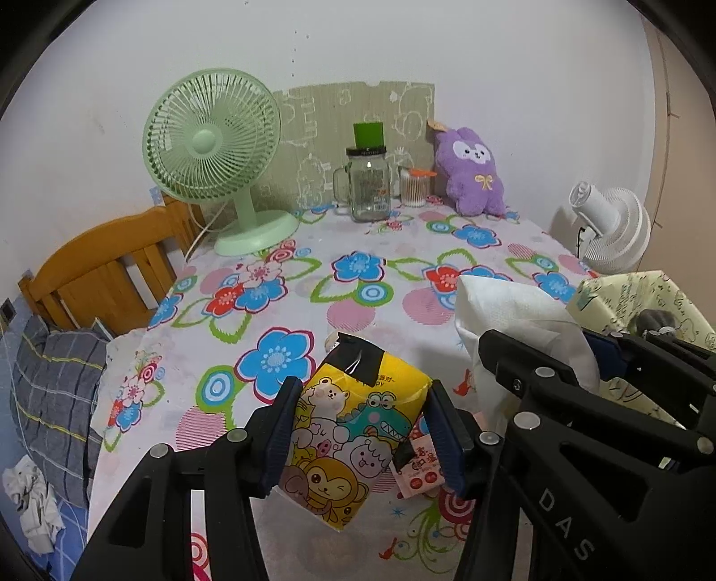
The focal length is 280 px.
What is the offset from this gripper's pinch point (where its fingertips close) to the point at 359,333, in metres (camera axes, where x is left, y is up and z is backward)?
(0.002, 0.013, -0.150)

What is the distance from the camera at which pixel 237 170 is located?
1.087ft

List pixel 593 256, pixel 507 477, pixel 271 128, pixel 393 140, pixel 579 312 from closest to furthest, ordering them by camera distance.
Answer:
pixel 507 477
pixel 579 312
pixel 271 128
pixel 393 140
pixel 593 256

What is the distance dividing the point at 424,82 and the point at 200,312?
626 millimetres

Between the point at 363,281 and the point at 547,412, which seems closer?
the point at 547,412

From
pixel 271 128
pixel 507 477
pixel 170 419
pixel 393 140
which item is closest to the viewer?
pixel 507 477

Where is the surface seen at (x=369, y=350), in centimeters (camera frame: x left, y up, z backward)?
(-0.4, -1.7, -11.9)

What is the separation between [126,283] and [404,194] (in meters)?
0.779

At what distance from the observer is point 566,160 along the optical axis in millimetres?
564

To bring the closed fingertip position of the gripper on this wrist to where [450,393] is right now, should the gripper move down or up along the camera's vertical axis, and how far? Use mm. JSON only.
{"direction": "down", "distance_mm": 34}

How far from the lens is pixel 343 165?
1.785ft

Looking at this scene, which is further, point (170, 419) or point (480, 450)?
point (170, 419)

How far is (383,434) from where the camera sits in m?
0.095

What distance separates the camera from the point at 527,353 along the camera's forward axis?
3.46 inches

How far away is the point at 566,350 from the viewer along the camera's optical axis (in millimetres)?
88

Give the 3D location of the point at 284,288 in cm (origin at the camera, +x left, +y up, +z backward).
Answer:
(10.1, 3.1, -35.2)

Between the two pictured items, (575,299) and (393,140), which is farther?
(393,140)

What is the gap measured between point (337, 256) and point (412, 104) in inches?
15.93

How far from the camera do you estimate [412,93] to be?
450 mm

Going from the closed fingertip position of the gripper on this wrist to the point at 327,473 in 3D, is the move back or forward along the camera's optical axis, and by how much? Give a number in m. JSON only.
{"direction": "back", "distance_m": 0.043}

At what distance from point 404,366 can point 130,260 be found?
79.3 centimetres

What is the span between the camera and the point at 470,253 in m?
0.387

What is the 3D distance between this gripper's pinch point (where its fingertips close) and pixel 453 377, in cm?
13.0

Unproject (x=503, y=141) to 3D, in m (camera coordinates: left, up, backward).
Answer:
(-0.364, 0.436, -0.535)

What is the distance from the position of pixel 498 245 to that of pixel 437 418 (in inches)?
15.73

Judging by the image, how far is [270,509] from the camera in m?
0.152

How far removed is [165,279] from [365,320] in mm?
606
